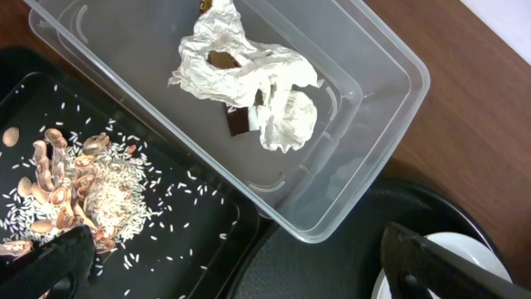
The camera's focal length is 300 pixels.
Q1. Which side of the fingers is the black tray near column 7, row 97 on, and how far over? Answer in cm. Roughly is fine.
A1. 22 centimetres left

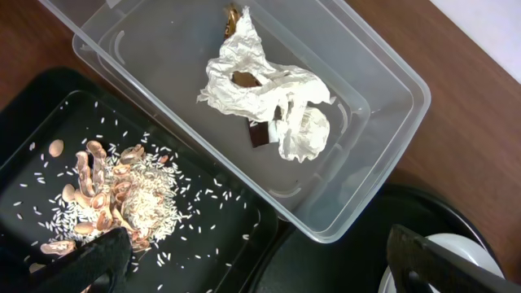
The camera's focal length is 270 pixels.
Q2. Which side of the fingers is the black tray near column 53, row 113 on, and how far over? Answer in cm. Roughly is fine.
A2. 22 centimetres left

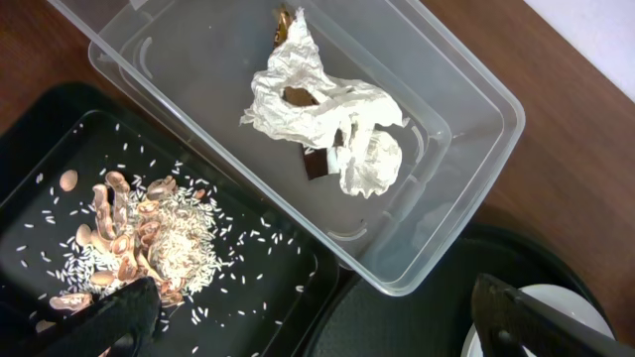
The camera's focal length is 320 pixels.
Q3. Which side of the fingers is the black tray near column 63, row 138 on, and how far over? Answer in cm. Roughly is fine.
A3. 22 centimetres left

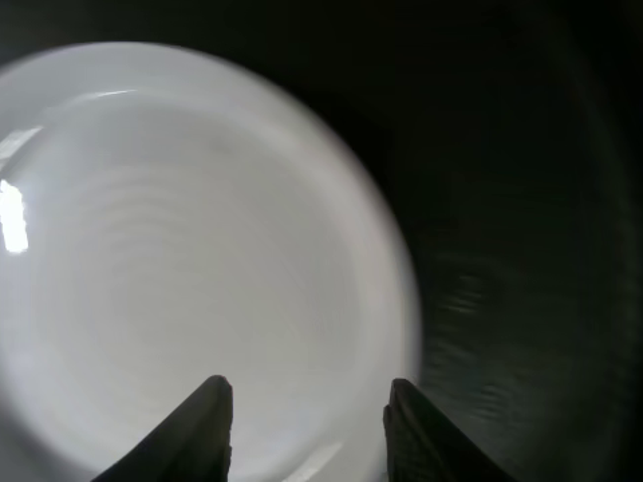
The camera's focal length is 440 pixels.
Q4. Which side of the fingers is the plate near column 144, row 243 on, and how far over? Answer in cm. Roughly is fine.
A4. 6 centimetres left

